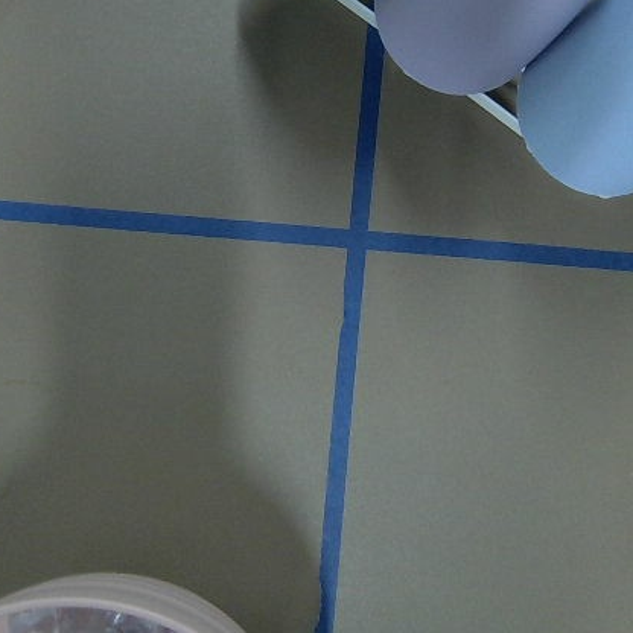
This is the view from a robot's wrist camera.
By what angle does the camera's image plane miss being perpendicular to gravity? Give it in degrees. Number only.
4
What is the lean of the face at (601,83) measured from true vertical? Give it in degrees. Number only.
16
